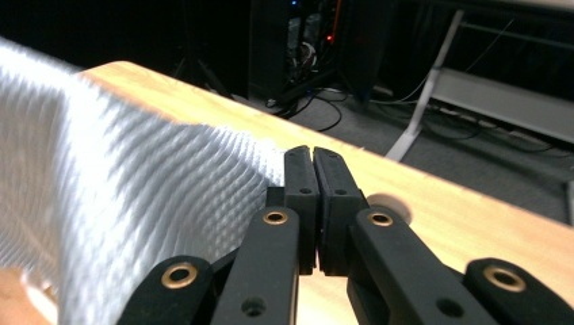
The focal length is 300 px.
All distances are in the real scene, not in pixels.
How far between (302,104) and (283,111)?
15.3 cm

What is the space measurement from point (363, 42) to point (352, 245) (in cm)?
162.0

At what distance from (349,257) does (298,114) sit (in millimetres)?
1632

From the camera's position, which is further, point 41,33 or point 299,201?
point 41,33

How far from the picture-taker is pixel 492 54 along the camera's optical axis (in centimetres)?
141.0

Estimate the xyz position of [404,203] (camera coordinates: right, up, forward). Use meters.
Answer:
(0.123, -0.044, 0.307)

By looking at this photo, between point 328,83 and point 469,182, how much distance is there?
3.341ft

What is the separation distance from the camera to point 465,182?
4.292 ft

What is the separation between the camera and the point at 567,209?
1.21 m

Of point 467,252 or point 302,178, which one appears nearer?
point 302,178

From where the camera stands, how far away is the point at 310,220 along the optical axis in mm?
81

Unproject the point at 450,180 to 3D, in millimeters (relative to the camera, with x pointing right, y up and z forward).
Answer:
(730, -83, 1307)

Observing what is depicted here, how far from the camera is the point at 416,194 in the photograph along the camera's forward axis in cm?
31.9

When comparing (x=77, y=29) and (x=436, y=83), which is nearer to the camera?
(x=77, y=29)

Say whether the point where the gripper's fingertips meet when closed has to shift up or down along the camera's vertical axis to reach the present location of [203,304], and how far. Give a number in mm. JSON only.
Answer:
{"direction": "down", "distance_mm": 19}

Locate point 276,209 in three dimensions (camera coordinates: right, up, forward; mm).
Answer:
(-2, -12, 76)

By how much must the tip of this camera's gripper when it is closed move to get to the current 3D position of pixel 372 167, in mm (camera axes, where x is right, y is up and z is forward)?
(94, 1, 239)

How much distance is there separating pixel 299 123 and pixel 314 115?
0.13 m

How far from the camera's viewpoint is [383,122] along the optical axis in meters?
1.67

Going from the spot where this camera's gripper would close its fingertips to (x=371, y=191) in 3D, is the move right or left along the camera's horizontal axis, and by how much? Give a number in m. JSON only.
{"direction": "right", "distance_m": 0.083}

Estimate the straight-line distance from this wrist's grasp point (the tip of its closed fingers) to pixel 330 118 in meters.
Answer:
1.60

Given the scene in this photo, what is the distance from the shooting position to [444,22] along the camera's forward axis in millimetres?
1510

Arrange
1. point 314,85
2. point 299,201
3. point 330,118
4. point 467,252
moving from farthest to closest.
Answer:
point 314,85 > point 330,118 > point 467,252 > point 299,201

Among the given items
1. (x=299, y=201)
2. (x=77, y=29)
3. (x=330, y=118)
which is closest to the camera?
(x=299, y=201)

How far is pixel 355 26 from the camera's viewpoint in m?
1.62

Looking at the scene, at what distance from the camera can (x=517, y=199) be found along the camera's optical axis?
1.24m

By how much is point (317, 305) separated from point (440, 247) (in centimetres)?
13.1
